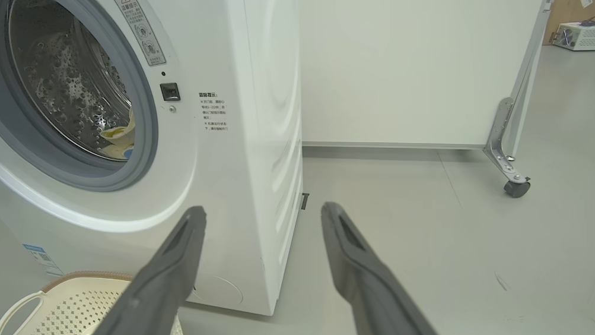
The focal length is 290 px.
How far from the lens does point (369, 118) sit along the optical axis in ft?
3.371

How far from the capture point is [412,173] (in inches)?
41.21

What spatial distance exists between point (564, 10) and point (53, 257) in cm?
341.2

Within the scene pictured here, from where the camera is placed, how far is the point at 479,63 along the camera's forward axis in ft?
3.023

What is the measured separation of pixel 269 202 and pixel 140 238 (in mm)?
245

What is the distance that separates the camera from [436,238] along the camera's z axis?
78.8cm

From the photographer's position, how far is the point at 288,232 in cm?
69.6

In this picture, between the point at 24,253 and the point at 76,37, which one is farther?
the point at 24,253

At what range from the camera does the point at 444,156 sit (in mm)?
1136

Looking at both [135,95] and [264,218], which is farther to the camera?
[264,218]

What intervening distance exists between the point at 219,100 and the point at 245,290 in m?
0.365

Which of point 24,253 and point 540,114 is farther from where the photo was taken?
point 540,114

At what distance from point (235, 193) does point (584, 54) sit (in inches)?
117.96

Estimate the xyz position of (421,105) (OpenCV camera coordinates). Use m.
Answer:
(0.395, -0.198, 0.996)

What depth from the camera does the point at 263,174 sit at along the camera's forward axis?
17.26 inches

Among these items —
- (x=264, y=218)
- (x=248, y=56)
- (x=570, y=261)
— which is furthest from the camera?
(x=570, y=261)

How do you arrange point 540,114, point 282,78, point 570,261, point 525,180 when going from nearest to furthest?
point 282,78 < point 570,261 < point 525,180 < point 540,114

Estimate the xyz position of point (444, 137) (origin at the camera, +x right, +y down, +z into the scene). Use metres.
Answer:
(0.491, -0.100, 1.048)

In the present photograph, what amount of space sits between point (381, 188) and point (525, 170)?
48.8 centimetres

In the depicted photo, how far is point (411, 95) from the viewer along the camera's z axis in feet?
3.217

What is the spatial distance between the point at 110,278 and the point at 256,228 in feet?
1.098

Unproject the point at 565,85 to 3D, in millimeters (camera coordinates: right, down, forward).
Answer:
(1451, -443, 1715)

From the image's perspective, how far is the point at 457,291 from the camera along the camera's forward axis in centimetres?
65.4
